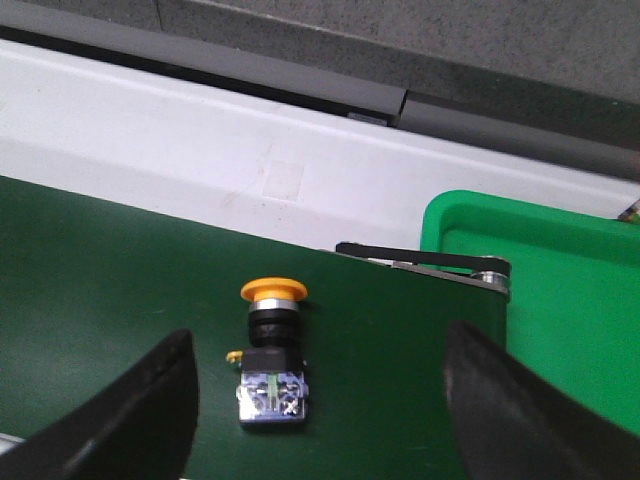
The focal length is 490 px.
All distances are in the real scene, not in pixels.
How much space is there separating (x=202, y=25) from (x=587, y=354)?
1.304ft

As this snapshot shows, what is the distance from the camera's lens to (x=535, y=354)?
14.48 inches

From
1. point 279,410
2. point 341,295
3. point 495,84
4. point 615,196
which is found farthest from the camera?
point 615,196

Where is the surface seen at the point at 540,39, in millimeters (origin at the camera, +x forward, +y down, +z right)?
(411, -156, 185)

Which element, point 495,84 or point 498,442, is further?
point 495,84

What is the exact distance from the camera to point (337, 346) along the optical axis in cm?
29.0

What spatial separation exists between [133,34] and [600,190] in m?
0.448

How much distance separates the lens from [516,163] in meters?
0.461

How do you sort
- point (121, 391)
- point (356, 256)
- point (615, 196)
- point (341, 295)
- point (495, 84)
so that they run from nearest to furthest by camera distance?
point (121, 391) < point (341, 295) < point (356, 256) < point (495, 84) < point (615, 196)

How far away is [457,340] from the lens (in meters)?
0.103

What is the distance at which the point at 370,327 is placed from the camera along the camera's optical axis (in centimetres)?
29.8

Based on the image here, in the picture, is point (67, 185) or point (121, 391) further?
point (67, 185)

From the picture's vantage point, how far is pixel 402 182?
1.442ft

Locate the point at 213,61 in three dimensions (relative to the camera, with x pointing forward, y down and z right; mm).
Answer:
(460, -155, -96)

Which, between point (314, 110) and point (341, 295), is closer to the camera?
point (341, 295)

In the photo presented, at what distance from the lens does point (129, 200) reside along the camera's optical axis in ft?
1.326

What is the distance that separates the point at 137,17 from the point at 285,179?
0.596ft

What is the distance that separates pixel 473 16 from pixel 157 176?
29.9 centimetres

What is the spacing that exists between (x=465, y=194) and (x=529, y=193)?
3.33 inches

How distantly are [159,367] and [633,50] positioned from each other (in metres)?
0.472

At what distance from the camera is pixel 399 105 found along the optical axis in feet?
1.500

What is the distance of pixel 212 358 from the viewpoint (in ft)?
0.918

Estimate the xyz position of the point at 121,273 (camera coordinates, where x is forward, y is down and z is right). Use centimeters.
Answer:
(30.0, 2.7, -11.8)
